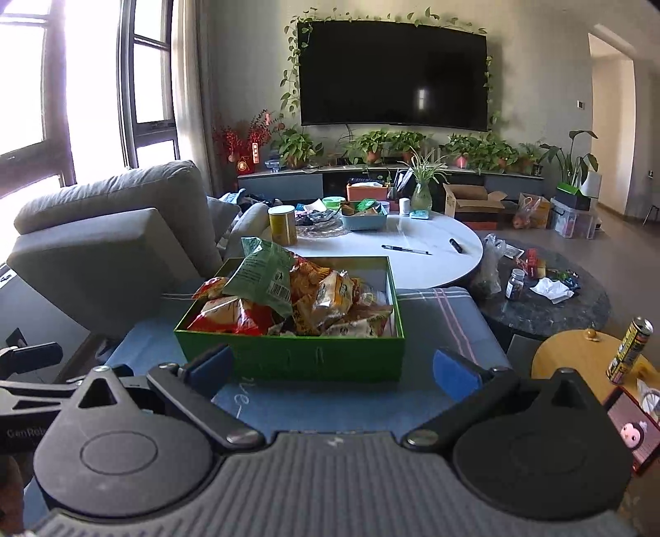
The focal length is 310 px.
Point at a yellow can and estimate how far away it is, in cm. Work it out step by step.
Location: (283, 225)
Endpoints: (270, 227), (296, 224)
Size in pixels = √((296 − 270)² + (227 − 224)²) = 26 px
Real size ≈ 7.3 cm
Depth = focal length × real size / size in pixels = 310 × 7.3 / 26 = 87.0 cm
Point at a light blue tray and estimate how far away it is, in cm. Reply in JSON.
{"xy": [365, 221], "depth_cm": 91.0}
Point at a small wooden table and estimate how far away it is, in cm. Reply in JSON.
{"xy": [573, 355], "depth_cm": 40.3}
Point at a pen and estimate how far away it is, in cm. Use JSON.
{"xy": [406, 250], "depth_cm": 79.4}
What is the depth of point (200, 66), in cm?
162.1
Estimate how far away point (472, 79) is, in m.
1.794
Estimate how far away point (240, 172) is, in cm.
201.5
